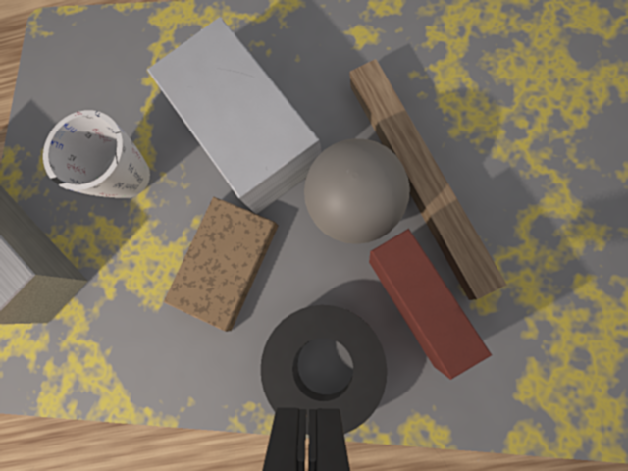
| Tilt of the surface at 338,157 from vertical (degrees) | 60 |
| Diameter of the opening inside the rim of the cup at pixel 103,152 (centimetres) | 4.0 |
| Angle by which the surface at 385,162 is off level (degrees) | 38 |
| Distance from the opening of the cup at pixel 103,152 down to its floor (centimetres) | 3.9 |
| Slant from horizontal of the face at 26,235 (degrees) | 90 |
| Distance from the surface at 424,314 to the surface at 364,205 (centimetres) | 5.7 |
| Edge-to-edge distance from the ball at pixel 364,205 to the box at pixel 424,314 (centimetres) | 0.6 |
